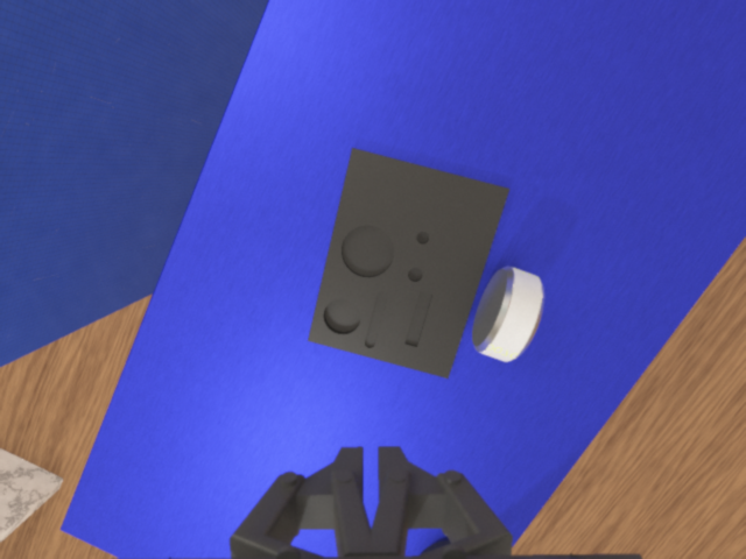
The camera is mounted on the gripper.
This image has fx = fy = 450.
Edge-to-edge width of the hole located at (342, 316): 0.04 m
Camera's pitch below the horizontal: 76°
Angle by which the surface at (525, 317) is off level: 16°
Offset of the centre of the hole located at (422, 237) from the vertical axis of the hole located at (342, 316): 0.12 m
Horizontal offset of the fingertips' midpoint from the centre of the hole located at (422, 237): 0.03 m
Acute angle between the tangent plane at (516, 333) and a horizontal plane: 5°
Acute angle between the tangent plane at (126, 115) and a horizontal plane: 90°
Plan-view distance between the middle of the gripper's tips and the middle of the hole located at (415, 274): 0.02 m
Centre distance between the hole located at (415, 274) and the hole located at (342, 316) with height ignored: 0.09 m
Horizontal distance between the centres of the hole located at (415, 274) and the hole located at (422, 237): 0.04 m
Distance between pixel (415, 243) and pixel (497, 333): 0.12 m
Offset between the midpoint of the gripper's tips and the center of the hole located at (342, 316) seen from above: 0.08 m
